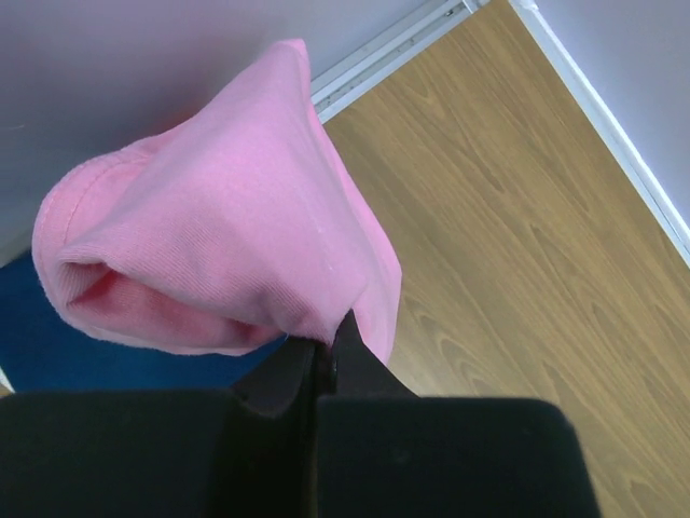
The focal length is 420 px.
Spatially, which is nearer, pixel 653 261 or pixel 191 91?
pixel 191 91

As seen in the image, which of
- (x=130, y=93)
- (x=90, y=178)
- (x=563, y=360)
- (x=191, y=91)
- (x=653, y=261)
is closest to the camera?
(x=90, y=178)

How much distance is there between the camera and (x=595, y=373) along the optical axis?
19.44 inches

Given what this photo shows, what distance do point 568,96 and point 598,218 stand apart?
0.490 ft

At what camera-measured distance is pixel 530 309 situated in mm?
477

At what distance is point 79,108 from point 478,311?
0.397 meters

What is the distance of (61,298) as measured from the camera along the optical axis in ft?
0.371

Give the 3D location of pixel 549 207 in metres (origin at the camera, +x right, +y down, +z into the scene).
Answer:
(0.234, -0.065, 0.487)

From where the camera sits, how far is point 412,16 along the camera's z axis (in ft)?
1.547

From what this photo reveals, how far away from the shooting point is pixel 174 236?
105mm

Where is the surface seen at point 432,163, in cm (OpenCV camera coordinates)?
(9.2, -10.9, 45.7)

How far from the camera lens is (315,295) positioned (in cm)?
12.2

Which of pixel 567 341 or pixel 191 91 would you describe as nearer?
pixel 191 91

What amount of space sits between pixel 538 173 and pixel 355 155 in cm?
21.8

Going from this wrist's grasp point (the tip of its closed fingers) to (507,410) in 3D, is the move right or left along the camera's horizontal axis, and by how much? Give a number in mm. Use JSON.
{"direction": "right", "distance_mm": 19}

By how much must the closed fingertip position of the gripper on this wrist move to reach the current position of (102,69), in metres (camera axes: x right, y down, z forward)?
(-0.121, -0.120, 0.067)

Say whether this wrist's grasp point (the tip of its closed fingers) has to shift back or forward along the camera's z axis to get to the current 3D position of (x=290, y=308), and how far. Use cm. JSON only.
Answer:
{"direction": "back", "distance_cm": 3.2}

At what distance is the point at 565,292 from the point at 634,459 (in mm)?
221

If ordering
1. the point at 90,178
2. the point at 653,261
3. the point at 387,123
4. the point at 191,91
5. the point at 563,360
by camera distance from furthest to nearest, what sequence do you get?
1. the point at 653,261
2. the point at 563,360
3. the point at 387,123
4. the point at 191,91
5. the point at 90,178

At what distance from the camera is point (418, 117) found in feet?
1.494

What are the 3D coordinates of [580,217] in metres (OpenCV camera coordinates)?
(0.275, -0.055, 0.495)

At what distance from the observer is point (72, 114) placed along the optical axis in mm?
228

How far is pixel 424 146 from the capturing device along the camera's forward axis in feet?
1.494

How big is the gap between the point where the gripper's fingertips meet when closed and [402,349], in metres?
0.309

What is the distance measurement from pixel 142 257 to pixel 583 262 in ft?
1.682

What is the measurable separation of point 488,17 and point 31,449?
56.7cm
